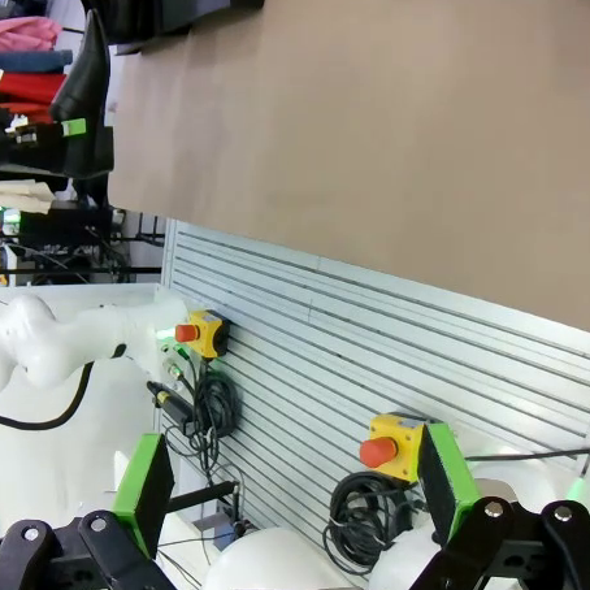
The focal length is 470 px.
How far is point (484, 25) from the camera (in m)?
0.396
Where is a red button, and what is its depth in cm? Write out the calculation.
Position in the image: (378, 451)
Endpoints: (361, 455), (397, 449)
Span in pixels = sqrt((397 - 361)**2 + (455 - 449)**2) = 36 px
Physical span ~ 4.8 cm
Depth = focal length * physical span / span in pixels = 470 * 4.8 / 36 = 62.7 cm
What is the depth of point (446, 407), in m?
0.612
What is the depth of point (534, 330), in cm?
51.6
